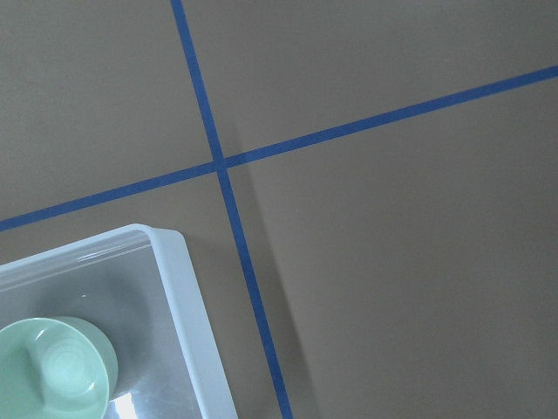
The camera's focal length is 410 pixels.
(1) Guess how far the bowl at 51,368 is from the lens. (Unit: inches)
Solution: The estimated depth of the bowl at 51,368 from the camera is 15.0 inches.
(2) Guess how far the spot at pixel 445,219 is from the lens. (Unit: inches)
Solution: The estimated depth of the spot at pixel 445,219 from the camera is 15.3 inches.
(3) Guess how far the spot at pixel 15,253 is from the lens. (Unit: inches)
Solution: The estimated depth of the spot at pixel 15,253 from the camera is 15.1 inches.
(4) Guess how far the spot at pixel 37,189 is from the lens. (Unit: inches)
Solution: The estimated depth of the spot at pixel 37,189 from the camera is 15.1 inches.
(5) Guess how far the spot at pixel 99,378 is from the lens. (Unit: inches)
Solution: The estimated depth of the spot at pixel 99,378 from the camera is 15.0 inches.
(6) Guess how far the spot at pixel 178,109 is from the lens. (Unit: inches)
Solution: The estimated depth of the spot at pixel 178,109 from the camera is 15.2 inches.
